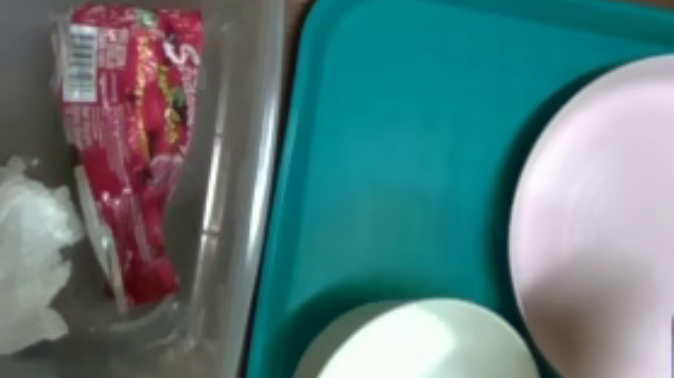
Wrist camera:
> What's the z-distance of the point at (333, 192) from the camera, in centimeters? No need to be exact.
39 cm
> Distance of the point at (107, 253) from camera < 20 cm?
no
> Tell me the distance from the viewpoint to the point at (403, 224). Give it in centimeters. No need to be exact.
40 cm
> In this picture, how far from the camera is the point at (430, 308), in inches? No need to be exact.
15 in
